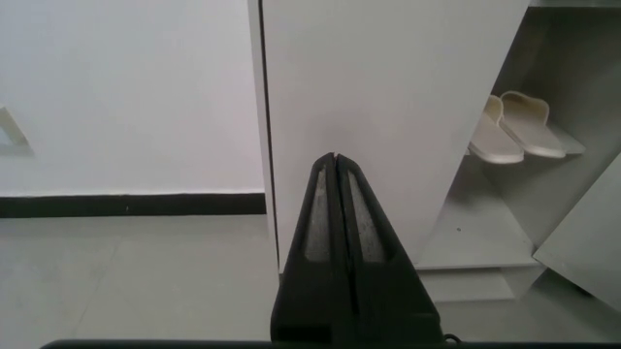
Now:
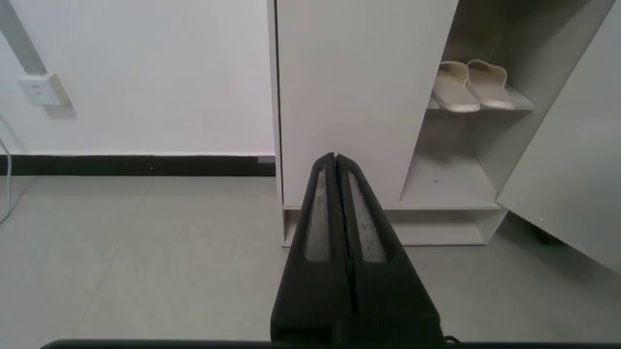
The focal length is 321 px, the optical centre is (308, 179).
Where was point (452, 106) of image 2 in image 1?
[489, 155]
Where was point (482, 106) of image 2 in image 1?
[526, 154]
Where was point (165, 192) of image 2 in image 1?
[143, 237]
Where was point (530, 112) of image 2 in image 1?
[578, 156]
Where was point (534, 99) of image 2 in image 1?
[584, 141]
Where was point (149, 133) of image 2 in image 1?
[122, 171]
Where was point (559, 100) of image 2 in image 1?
out of view
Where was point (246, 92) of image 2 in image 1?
[234, 125]
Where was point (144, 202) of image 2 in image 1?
[117, 250]
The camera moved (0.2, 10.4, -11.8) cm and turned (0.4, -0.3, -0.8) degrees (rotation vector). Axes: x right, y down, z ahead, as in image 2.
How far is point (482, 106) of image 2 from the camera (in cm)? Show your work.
Same point in image 1: (526, 154)
Lens distortion: small
Corrected for the turn = (526, 154) rotated by (-0.4, 0.3, 0.8) degrees = (529, 159)
Shift in y = 159 - 106 = 53 px
Pixels from centre = 159 - 179 = -20 px
Depth = (focal length * move down - pixels from centre * move ahead) / shift = (321 * 10.4 - (-20) * (-11.8)) / 53 = (3338.4 - 236) / 53 = 3102.4 / 53 = 58.5 cm
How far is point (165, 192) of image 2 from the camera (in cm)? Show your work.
Same point in image 1: (143, 237)
Lens distortion: small
Corrected for the turn = (143, 237) rotated by (-0.4, 0.3, 0.8) degrees = (144, 237)
Shift in y = 237 - 192 = 45 px
Pixels from centre = 237 - 179 = 58 px
Depth = (focal length * move down - pixels from centre * move ahead) / shift = (321 * 10.4 - 58 * (-11.8)) / 45 = (3338.4 - (-684.4)) / 45 = 4022.8 / 45 = 89.4 cm
